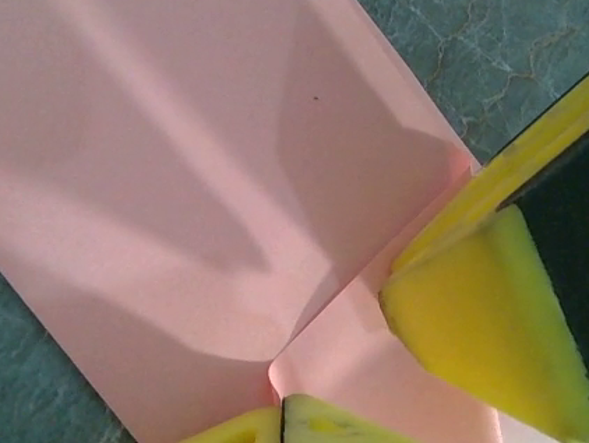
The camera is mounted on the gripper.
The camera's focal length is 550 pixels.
> What's the straight distance from the surface at (28, 155) over to the surface at (563, 369), in inches? Roughly is fine. Tell me briefly.
My estimate is 3 inches.
> What's the straight distance from the surface at (115, 166) over to the surface at (511, 232), in inches? Roughly is fine. Tell me briefly.
My estimate is 3 inches.
> How far is the surface at (563, 369) from me, looking through this camera, in inches? Roughly is fine. Tell me briefly.
It's roughly 3 inches from the lens.
